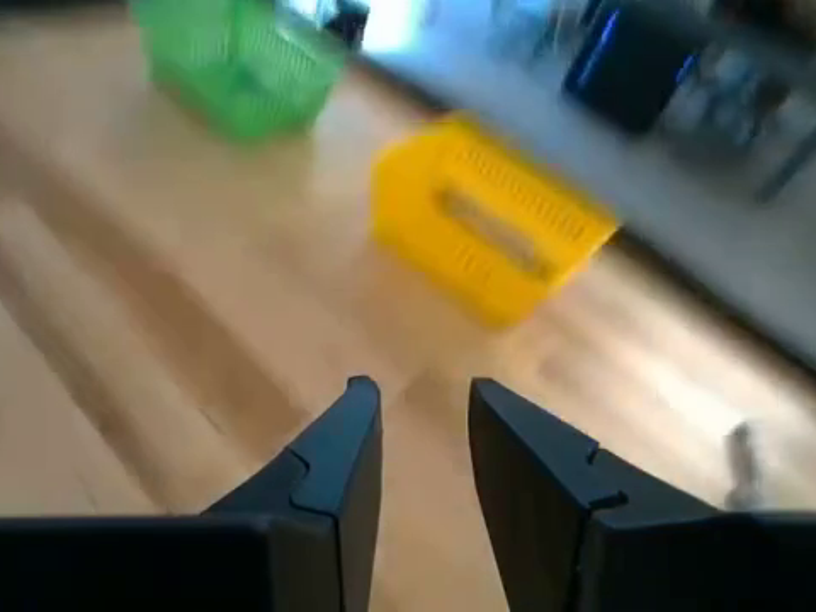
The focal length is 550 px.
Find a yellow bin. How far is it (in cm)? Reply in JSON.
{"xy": [495, 216], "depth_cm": 44.5}
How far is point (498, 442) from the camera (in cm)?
8.6
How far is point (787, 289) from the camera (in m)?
2.209
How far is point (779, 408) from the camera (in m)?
0.393
